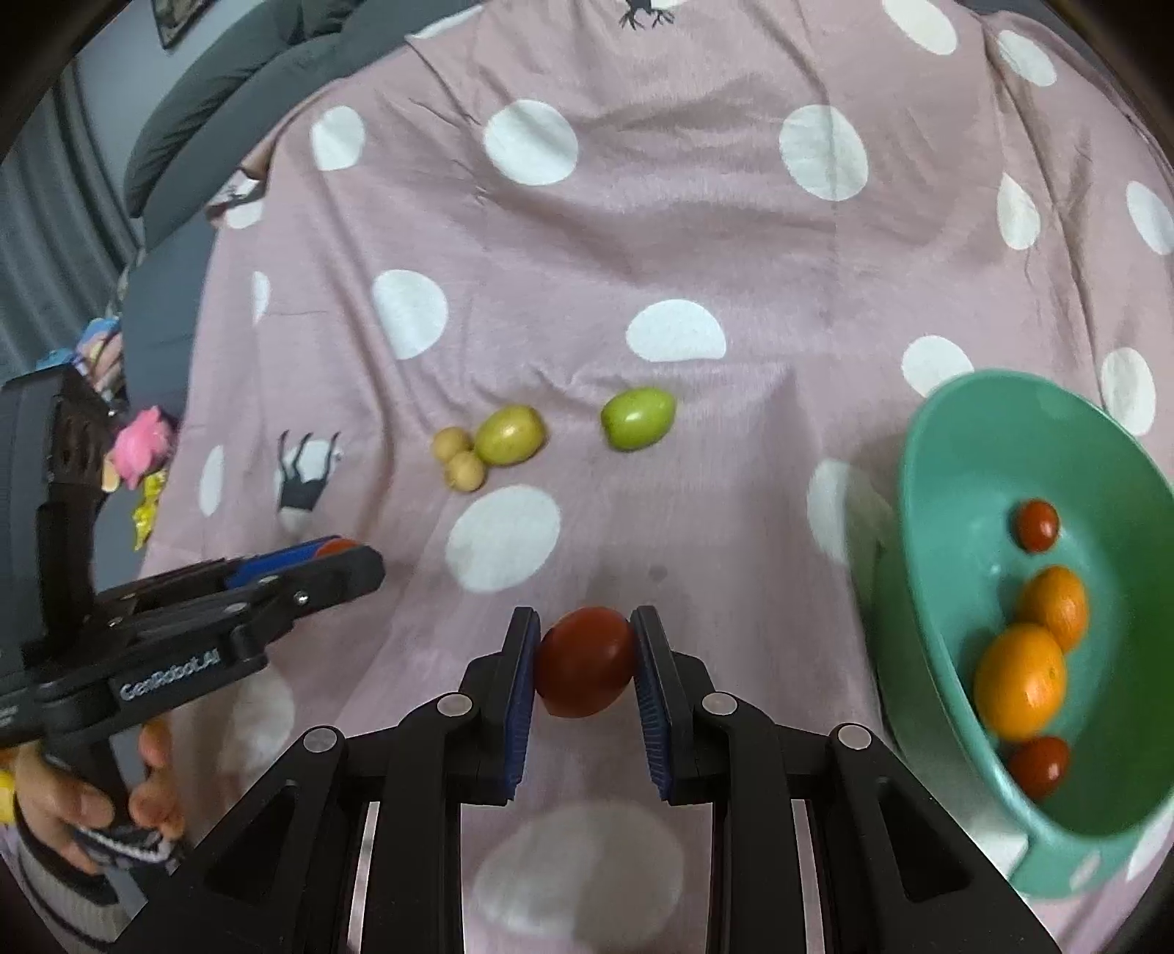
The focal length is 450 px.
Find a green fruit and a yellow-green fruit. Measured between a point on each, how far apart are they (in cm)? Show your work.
Green fruit: at (637, 415), depth: about 25.0 cm
Yellow-green fruit: at (450, 442), depth: about 29.0 cm
Offset in the image plane: about 12.0 cm
Depth offset = 29.0 - 25.0 = 4.0 cm
Total distance = sqrt(offset in the image plane^2 + depth offset^2) = sqrt(12.0^2 + 4.0^2) = 12.6 cm
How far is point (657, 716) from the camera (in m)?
0.079
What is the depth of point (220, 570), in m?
0.144
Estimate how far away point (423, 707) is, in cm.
7.6
